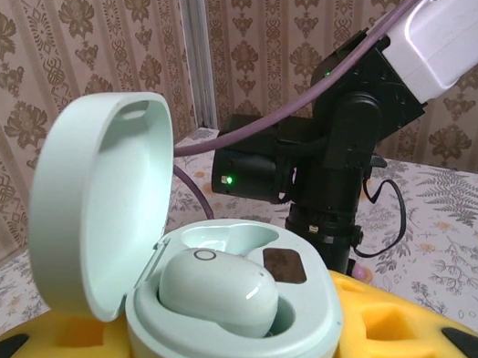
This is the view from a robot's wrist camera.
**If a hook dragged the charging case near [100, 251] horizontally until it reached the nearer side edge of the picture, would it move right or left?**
left

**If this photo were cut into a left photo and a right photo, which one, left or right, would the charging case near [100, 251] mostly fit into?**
left

